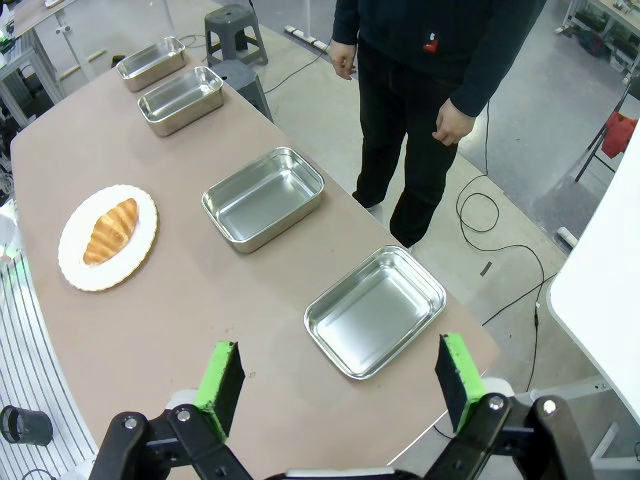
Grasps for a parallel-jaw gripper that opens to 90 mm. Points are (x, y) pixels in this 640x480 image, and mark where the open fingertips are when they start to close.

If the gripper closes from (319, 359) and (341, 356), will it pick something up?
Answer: No

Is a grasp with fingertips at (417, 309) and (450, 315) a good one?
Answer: Yes

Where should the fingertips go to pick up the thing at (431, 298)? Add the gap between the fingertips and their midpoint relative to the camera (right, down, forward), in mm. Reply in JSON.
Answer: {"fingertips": [[340, 268], [358, 304]], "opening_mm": 63, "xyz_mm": [42, 59, 533]}

